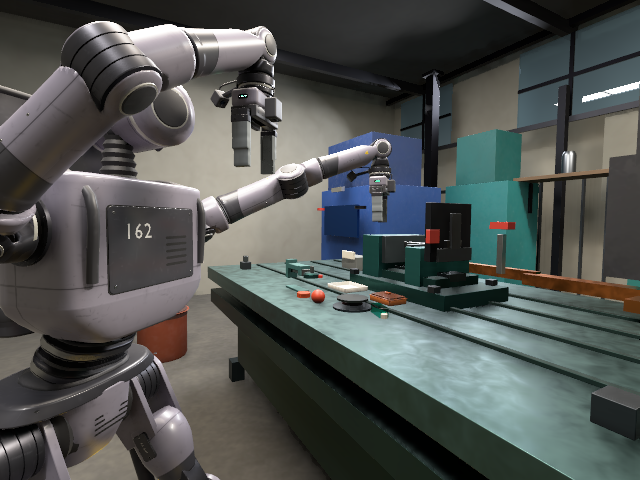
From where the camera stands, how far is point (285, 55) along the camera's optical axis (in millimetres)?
4646

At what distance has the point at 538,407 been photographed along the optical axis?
630 mm

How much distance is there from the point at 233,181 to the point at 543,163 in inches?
168.54

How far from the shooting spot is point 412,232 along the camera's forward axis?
373.9cm

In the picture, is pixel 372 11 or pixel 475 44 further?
pixel 475 44

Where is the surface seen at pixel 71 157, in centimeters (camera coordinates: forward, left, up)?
(44.0, 31.0, 10.3)

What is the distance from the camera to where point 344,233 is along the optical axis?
391.1 centimetres

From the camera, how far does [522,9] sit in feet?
11.48

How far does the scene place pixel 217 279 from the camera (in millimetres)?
2223

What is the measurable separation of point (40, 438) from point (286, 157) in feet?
18.01

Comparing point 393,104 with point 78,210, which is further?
point 393,104

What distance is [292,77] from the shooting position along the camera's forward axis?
5.82m

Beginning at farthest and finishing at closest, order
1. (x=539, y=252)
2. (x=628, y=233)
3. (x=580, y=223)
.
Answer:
1. (x=539, y=252)
2. (x=580, y=223)
3. (x=628, y=233)

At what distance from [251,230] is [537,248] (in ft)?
12.96

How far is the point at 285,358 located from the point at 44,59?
5.09 metres

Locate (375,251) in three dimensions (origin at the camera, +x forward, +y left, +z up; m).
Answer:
(1.695, -0.267, -0.055)

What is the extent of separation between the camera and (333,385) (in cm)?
102.9

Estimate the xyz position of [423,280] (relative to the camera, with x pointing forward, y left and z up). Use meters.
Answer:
(1.451, -0.426, -0.167)

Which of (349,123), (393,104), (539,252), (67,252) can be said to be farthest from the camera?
(393,104)

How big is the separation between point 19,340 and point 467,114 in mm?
6203

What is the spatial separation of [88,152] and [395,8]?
165.66 inches

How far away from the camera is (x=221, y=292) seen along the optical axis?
232.8 centimetres

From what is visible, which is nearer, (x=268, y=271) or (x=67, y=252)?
(x=67, y=252)
